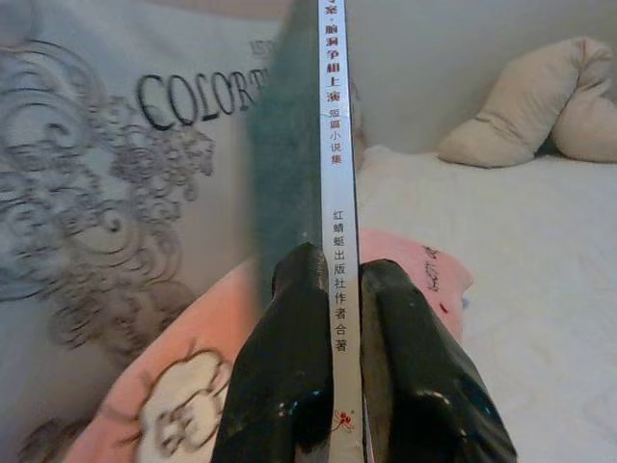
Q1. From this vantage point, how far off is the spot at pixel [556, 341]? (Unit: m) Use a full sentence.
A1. In camera coordinates, the spot at pixel [556, 341] has a depth of 0.431 m.

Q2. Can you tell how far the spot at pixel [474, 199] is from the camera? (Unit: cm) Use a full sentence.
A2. Seen from the camera, the spot at pixel [474, 199] lies at a depth of 82.1 cm.

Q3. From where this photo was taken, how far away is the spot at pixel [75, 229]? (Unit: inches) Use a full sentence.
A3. In this image, the depth of the spot at pixel [75, 229] is roughly 12.3 in.

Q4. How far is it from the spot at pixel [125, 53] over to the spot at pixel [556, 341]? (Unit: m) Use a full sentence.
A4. The straight-line distance between the spot at pixel [125, 53] and the spot at pixel [556, 341] is 0.547 m.

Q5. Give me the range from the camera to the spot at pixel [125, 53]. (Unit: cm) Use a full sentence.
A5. The spot at pixel [125, 53] is at a depth of 38.8 cm.

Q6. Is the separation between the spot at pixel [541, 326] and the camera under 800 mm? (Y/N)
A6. Y

